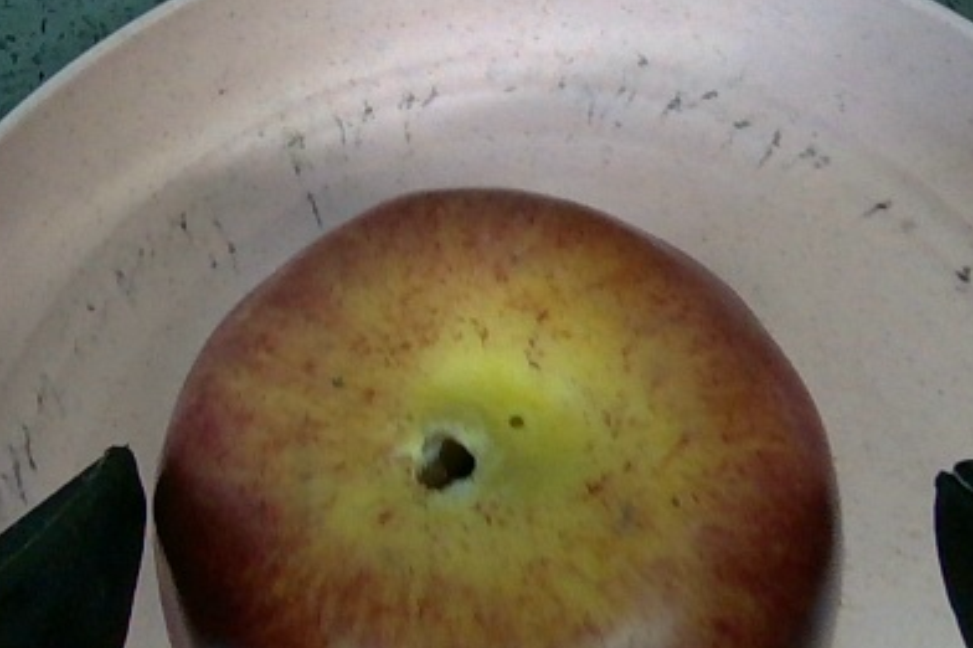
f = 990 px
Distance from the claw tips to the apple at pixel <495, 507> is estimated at 17 mm.
